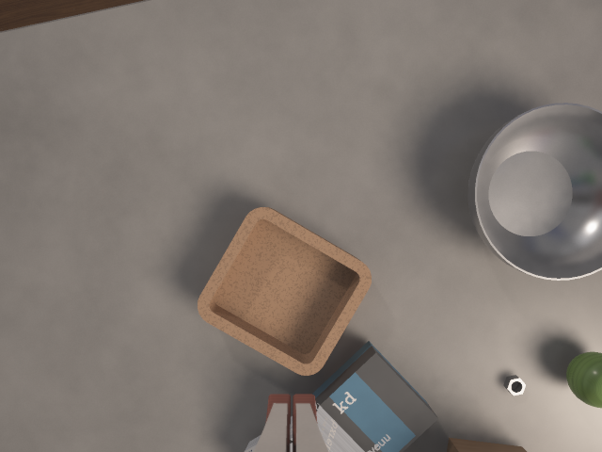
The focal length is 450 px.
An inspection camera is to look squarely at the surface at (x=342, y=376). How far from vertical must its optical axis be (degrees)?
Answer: Around 89°
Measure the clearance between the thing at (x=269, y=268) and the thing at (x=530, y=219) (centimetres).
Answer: Around 8.0 cm
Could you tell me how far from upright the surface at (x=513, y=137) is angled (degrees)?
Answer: Around 50°
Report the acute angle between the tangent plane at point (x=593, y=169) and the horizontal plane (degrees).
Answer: Around 40°
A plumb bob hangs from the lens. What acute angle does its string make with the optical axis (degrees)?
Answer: Around 3°
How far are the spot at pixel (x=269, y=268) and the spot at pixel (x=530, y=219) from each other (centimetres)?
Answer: Around 20.4 cm
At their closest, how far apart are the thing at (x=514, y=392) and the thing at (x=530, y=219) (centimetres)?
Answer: Around 8.7 cm
